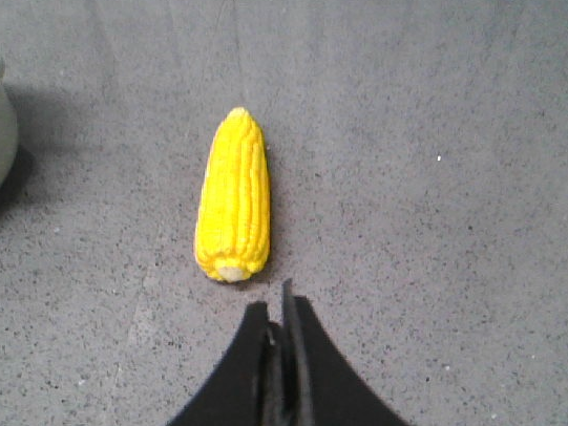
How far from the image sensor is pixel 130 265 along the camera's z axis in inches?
14.77

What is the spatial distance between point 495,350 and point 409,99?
0.273 meters

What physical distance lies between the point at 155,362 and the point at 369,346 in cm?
13.4

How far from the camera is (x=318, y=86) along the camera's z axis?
21.06 inches

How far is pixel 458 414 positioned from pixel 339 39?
1.438 ft

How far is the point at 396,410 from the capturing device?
0.304 meters

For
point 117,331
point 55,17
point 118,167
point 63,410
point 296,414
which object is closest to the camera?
point 296,414

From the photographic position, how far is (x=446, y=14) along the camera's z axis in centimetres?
64.0

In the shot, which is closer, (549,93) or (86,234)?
(86,234)

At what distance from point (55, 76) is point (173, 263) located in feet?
1.002

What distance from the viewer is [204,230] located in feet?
1.133

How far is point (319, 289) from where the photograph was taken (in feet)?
1.184

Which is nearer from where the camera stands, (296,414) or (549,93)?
(296,414)

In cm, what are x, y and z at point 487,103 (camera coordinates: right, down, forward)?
(19.9, -10.7, 51.1)

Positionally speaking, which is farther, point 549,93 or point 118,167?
point 549,93

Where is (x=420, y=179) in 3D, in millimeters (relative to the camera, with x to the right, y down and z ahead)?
(114, -28, 436)

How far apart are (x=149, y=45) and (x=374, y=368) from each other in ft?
1.488

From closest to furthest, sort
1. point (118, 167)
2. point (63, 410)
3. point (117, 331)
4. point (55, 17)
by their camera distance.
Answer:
1. point (63, 410)
2. point (117, 331)
3. point (118, 167)
4. point (55, 17)

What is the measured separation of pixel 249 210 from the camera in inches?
13.97

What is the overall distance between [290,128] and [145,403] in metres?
0.277

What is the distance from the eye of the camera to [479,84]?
53.3 centimetres

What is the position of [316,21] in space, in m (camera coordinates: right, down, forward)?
(0.040, -0.236, 0.634)

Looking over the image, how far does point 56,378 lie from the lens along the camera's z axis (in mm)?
317
